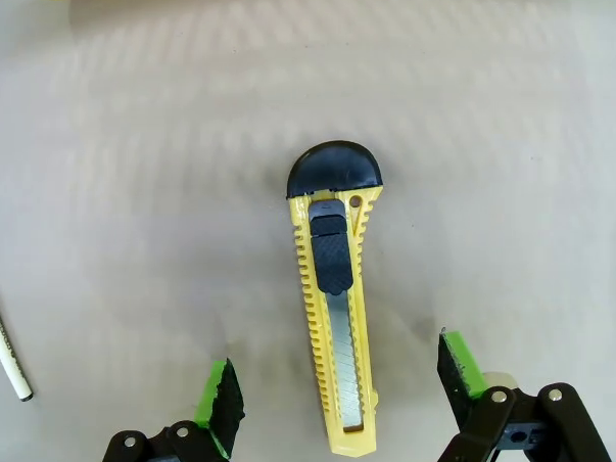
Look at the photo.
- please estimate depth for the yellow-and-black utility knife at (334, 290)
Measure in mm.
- 142 mm
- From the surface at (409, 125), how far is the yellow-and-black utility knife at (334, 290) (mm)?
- 74 mm
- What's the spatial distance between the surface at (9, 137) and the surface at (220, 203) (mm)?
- 131 mm
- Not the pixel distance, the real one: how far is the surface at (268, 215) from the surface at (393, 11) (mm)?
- 104 mm
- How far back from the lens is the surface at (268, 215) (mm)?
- 151 mm
